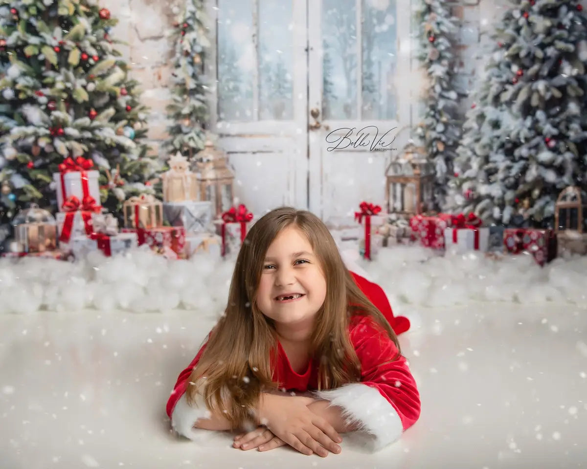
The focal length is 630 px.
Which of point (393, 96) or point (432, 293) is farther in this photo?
point (393, 96)

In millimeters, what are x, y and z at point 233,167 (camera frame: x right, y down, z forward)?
(-419, -467, 4340)

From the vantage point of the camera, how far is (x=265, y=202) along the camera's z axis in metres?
4.33

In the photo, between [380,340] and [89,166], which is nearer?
[380,340]

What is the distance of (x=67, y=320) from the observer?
246 cm

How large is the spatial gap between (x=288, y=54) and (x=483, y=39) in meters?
1.32

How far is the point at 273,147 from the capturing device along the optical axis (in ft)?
14.1

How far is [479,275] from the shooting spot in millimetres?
2992

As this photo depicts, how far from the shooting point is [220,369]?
4.22ft

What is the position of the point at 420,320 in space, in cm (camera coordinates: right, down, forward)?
(46, 31, 226)

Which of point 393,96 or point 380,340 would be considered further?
point 393,96

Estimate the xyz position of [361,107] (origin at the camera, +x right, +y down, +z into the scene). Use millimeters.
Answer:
(458, -861, 4227)

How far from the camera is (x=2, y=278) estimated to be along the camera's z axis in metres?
2.89

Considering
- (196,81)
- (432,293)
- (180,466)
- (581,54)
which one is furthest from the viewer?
(196,81)

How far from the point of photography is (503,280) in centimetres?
287

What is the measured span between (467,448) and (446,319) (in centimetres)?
119

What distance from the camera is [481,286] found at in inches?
109

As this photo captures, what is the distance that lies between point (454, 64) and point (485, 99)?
1.89ft

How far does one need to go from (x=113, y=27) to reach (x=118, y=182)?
1240mm

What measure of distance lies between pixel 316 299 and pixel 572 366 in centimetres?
92

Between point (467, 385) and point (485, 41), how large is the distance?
10.5 ft

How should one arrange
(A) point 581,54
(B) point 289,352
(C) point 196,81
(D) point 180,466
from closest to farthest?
(D) point 180,466, (B) point 289,352, (A) point 581,54, (C) point 196,81

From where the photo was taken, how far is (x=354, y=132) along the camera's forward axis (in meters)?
4.19
